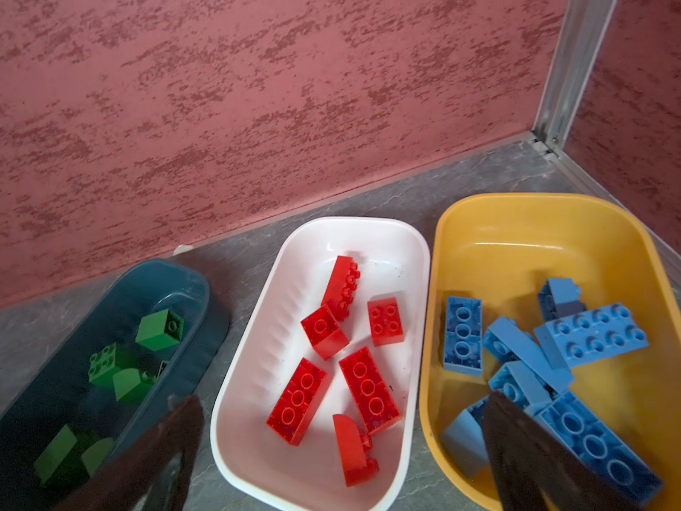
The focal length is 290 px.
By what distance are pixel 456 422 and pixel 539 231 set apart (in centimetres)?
20.4

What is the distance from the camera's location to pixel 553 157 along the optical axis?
41.1 cm

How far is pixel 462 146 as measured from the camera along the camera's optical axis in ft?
1.492

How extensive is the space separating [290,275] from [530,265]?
10.30 inches

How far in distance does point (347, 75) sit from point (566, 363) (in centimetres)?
34.5

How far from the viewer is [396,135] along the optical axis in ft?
1.365

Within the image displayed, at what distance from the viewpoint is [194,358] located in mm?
308

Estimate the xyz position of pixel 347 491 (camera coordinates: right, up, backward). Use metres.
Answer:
(0.006, -0.180, -0.240)

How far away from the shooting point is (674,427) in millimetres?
190

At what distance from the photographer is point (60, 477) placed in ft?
0.964

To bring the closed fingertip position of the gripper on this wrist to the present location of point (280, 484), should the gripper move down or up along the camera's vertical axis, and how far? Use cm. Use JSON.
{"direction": "down", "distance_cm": 11.7}

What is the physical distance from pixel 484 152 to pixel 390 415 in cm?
36.1

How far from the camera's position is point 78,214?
42.5 cm

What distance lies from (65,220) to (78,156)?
0.412 ft

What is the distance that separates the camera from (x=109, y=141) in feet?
1.157

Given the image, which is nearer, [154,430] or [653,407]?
[154,430]

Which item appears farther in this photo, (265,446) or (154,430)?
(265,446)

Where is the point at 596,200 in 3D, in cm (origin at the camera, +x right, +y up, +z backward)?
(23.2, 4.7, -26.0)

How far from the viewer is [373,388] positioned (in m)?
0.266

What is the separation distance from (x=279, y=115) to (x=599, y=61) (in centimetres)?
40.1

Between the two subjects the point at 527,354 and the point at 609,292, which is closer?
the point at 527,354

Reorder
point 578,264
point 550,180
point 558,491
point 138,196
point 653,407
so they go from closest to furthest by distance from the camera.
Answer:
1. point 558,491
2. point 653,407
3. point 578,264
4. point 550,180
5. point 138,196

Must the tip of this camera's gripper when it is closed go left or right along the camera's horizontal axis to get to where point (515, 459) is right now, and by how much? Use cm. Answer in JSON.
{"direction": "right", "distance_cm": 4.9}

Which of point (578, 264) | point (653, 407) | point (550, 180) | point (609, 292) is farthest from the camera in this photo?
point (550, 180)

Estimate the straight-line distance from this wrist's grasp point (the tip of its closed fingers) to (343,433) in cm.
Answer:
16.9

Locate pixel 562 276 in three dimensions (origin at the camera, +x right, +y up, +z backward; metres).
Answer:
(0.225, -0.020, -0.293)

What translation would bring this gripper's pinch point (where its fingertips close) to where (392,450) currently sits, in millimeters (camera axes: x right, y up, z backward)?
(46, -107, -154)
